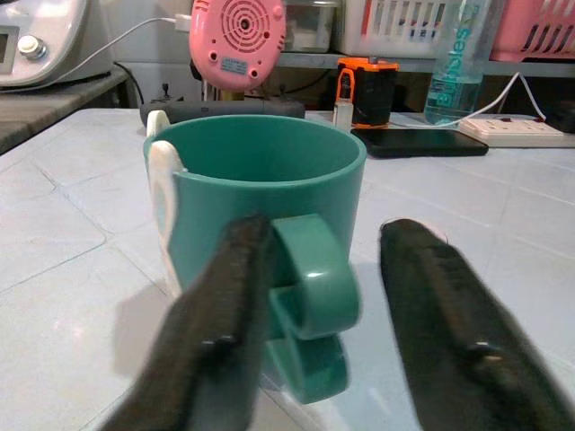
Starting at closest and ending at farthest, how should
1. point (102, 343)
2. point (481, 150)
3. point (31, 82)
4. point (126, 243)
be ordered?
1. point (102, 343)
2. point (126, 243)
3. point (481, 150)
4. point (31, 82)

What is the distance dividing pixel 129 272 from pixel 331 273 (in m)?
0.161

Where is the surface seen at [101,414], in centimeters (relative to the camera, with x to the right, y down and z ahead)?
(-7.1, 7.9, 13.7)

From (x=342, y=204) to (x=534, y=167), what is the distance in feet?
1.290

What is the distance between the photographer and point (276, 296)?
0.334ft

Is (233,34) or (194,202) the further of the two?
(233,34)

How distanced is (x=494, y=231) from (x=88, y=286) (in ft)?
0.929

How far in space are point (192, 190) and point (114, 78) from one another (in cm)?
75.3

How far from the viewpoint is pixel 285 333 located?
3.94 inches

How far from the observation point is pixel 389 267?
0.089 metres

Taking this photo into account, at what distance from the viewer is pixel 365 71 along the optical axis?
465 millimetres

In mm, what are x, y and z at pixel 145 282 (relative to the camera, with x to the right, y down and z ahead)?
(-81, 41, 206)

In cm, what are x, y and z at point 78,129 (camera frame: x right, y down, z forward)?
(-26.3, -10.3, 45.4)

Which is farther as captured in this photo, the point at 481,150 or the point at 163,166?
the point at 481,150

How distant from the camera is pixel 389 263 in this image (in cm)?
8.9

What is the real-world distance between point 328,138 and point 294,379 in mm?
110

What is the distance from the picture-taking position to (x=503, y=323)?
0.201ft

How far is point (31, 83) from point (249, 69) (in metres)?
0.358

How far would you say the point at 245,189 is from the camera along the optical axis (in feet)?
0.345

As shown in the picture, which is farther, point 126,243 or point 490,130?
point 490,130

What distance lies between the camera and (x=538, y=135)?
1.524 feet

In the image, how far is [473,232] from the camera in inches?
10.71

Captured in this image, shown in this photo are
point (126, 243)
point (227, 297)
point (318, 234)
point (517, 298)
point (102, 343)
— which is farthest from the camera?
point (126, 243)
